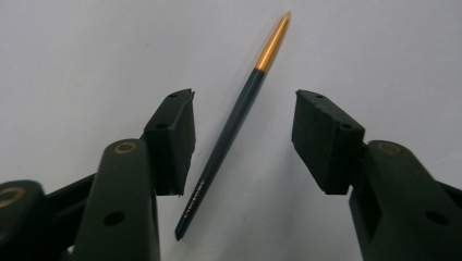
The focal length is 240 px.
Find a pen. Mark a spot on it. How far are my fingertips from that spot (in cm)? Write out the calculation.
Where the fingertips would meet: pixel (241, 120), depth: about 10.8 cm
Pen: pixel (234, 122), depth: about 13.8 cm
Forward = object depth - fingertip depth = 13.8 - 10.8 = 3.0 cm
Right of the fingertips: about -0.3 cm
Down from the fingertips: about 0.0 cm
Straight-line distance = sqrt(forward^2 + right^2 + down^2) = sqrt(3.0^2 + (-0.3)^2 + 0.0^2) = 3.0 cm
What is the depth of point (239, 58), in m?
0.144
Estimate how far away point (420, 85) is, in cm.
13.6
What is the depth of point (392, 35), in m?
0.139
